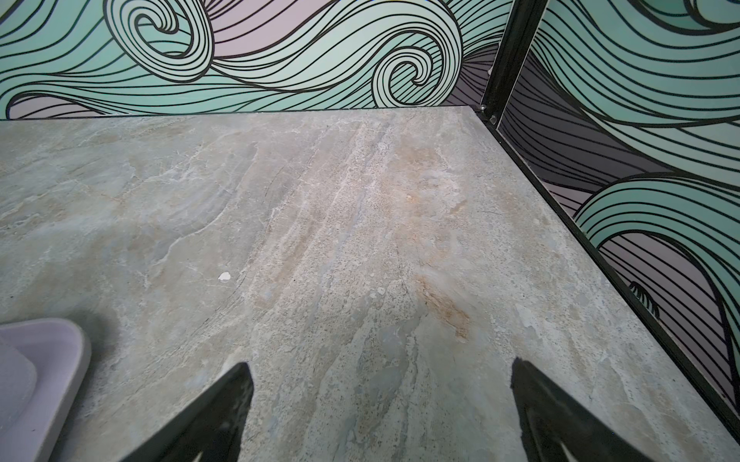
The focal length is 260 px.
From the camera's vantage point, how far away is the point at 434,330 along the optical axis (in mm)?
187

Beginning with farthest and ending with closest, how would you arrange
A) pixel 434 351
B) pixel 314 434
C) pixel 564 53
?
pixel 564 53 > pixel 434 351 > pixel 314 434

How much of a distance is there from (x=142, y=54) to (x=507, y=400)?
0.529 m

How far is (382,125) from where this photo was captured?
0.367 meters

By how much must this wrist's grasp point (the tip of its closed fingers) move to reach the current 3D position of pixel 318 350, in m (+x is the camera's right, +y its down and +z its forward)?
(-0.040, 0.027, 0.080)

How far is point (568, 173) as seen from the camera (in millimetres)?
342

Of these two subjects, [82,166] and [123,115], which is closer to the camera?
[82,166]

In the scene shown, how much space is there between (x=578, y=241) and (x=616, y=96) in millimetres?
159

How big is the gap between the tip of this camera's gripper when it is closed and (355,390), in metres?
0.081

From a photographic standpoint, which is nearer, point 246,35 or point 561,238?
point 561,238

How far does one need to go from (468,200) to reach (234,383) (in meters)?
0.250

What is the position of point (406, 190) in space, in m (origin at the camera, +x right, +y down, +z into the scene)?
(0.029, -0.037, 0.281)

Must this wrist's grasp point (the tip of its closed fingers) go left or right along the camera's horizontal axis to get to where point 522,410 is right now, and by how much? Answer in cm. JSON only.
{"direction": "right", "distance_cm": 4.9}

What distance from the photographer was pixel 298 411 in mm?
152

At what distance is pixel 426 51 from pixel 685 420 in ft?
1.476

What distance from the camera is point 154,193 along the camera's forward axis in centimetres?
25.7

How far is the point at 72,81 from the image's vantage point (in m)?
0.343

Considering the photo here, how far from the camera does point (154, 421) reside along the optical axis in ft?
0.474

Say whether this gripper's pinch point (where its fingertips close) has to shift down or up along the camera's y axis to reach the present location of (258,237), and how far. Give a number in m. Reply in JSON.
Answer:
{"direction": "up", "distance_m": 0.042}

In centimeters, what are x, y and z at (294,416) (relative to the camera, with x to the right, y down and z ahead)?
(-4.9, 10.3, 15.0)

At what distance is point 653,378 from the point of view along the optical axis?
0.175 meters

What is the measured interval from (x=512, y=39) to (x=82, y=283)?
556mm

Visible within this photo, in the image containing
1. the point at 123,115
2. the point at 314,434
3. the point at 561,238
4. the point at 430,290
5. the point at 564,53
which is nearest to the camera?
the point at 314,434

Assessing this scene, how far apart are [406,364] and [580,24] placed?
15.93 inches

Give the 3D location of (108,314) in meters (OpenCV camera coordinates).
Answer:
(-0.189, 0.057, 0.180)

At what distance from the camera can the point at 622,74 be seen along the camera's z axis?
27.0 centimetres

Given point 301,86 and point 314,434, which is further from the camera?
point 301,86
